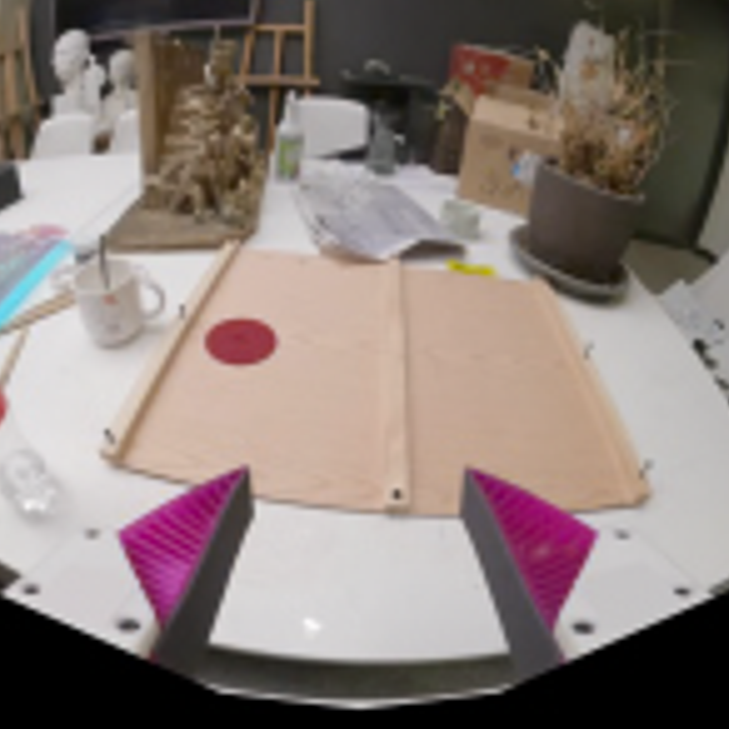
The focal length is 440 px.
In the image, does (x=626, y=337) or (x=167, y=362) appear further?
(x=626, y=337)

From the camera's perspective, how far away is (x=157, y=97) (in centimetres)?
62.5

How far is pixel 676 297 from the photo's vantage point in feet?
4.195

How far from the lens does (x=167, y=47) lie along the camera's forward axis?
2.019 feet

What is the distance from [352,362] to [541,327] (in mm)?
304

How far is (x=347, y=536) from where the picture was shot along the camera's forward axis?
353 mm

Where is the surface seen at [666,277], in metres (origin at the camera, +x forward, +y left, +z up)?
(2.657, -2.284, 0.583)

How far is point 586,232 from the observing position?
0.653 metres

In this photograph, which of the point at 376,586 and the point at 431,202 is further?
the point at 431,202

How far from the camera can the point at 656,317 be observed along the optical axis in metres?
0.695

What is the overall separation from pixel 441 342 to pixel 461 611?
1.156 feet

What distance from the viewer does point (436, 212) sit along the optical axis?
936 millimetres

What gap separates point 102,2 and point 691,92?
4.423 metres

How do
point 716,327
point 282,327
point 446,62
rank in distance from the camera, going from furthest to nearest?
point 446,62 → point 716,327 → point 282,327

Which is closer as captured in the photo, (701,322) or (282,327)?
(282,327)

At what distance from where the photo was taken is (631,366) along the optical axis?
1.871ft

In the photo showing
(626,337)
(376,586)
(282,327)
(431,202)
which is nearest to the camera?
(376,586)

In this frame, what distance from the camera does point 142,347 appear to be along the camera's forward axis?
0.496m

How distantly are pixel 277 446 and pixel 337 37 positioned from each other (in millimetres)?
2506

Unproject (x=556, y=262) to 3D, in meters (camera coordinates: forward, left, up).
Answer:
(0.720, -0.349, 0.177)

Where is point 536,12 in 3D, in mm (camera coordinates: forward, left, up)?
(1847, -1084, 2113)

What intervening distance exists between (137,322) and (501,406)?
1.486 ft

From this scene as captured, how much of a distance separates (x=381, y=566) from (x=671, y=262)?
3759mm
